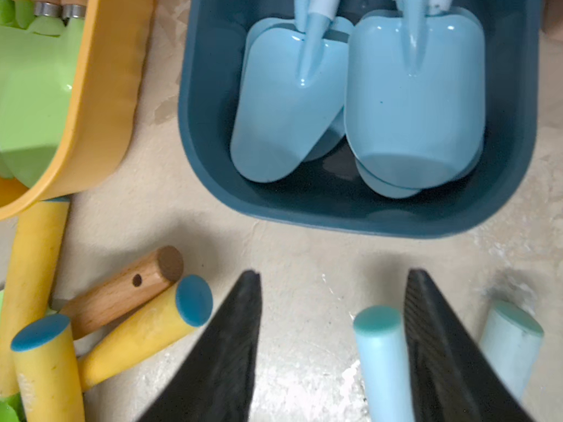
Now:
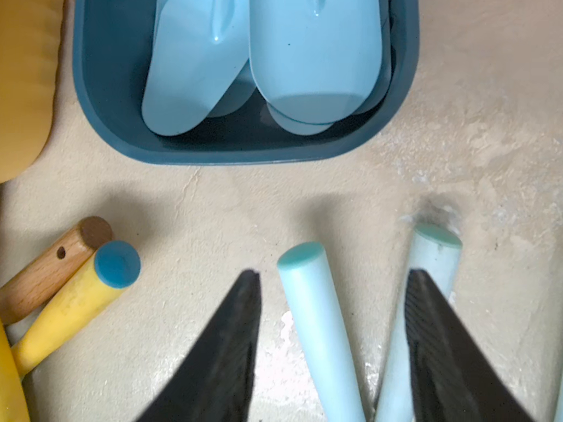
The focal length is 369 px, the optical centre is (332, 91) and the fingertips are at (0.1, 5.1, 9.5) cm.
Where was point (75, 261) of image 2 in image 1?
[150, 291]
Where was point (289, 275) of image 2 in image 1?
[367, 343]
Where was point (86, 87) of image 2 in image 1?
[189, 127]
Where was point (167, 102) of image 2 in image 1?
[257, 146]
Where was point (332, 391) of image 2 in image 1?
out of view
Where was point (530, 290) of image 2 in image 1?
out of view
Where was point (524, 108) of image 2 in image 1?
out of view
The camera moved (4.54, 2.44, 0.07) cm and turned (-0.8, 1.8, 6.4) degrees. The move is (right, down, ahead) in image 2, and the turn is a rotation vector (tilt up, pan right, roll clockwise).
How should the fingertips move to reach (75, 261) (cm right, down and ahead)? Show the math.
In image 1: (150, 291)
Lens distortion: small
With the camera's turn undone = (150, 291) rotated by (0.8, -1.8, -6.4) degrees = (160, 307)
Parallax in x = 160 - 75 = 85 px
Pixels from centre = 160 - 332 = -172 px
Depth = (focal length * move right - pixels from centre * move ahead) / parallax = (369 * 4.54 - (-172) * 0.07) / 85 = (1675.26 - (-12.04)) / 85 = 1687.3 / 85 = 19.9 cm
Right of the camera ≈ -13.9 cm
Down from the camera ≈ 8.6 cm
From the fingertips = (right, down, depth) - fingertips = (-13.9, 8.6, 19.9) - (0.1, 5.1, 9.5) = (-14.0, 3.5, 10.4) cm
Would the fingertips close on that exact spot? no
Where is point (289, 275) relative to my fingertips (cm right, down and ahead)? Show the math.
In image 1: (367, 343)
Lens distortion: small
With the camera's turn undone = (367, 343) rotated by (0.8, -1.8, -6.4) degrees = (382, 330)
Parallax in x = 382 - 289 = 93 px
Pixels from centre = 382 - 332 = 50 px
Depth = (focal length * move right - pixels from centre * move ahead) / parallax = (369 * 4.54 - 50 * 0.07) / 93 = (1675.26 - 3.5) / 93 = 1671.76 / 93 = 18.0 cm
Right of the camera ≈ -2.1 cm
Down from the camera ≈ 8.4 cm
From the fingertips = (right, down, depth) - fingertips = (-2.1, 8.4, 18.0) - (0.1, 5.1, 9.5) = (-2.2, 3.3, 8.5) cm
Would the fingertips close on that exact spot? no
